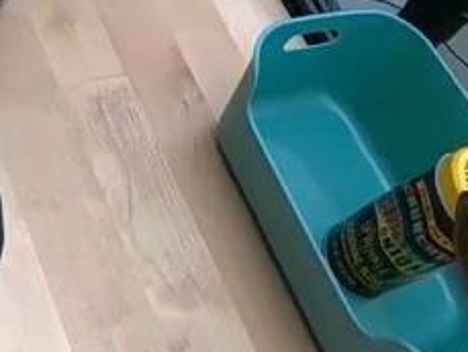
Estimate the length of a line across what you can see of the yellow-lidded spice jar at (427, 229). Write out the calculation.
True size ≈ 4.4 cm
Edges: (400, 187), (449, 262)
Size in the image = √((449 - 400)² + (262 - 187)²) = 90 px
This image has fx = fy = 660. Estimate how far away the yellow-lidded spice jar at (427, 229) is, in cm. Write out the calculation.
Depth = focal length × true size / size in the image = 660 × 4.4 / 90 = 32.3 cm
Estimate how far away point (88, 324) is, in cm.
32.1
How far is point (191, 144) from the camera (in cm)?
40.6
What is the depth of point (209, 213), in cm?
38.4
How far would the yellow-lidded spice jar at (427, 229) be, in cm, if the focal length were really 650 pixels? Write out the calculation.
Depth = focal length × true size / size in the image = 650 × 4.4 / 90 = 31.8 cm
